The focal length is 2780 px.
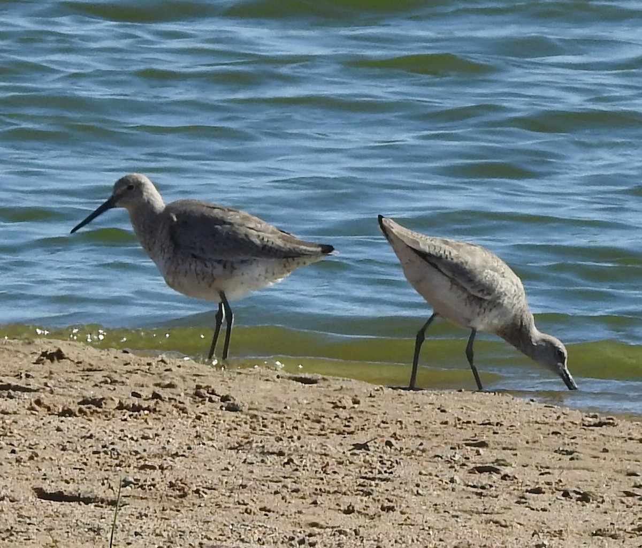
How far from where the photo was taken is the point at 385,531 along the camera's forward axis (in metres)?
9.79

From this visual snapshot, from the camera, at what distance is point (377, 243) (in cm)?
2381

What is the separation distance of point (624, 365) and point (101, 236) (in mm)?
6866

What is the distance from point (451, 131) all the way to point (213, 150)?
298 centimetres

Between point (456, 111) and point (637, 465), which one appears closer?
point (637, 465)

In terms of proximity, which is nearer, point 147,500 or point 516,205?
point 147,500

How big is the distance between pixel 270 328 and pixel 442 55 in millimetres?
14800

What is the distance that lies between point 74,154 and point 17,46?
730 cm

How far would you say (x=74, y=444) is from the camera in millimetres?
11297

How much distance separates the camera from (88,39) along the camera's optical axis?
117 feet

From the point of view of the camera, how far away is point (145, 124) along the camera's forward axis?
30.0m

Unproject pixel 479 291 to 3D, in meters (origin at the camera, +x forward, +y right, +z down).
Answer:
(17.17, 0.98, 0.11)

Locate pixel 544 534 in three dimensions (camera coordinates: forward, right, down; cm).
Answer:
(994, 80, 93)

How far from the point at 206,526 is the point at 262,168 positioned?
17.7 metres

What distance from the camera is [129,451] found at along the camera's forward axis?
36.8 ft

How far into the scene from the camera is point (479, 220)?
24.7m

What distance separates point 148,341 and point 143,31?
17.8 m

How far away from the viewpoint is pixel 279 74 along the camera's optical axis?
109 feet

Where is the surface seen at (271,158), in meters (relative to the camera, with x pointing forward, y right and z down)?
(27.86, -0.50, -1.16)

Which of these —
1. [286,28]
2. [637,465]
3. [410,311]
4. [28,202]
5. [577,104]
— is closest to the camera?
[637,465]

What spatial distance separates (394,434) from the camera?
42.1ft

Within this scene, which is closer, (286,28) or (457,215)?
(457,215)

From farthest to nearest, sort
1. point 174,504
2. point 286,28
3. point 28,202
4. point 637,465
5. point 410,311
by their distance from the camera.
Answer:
point 286,28
point 28,202
point 410,311
point 637,465
point 174,504
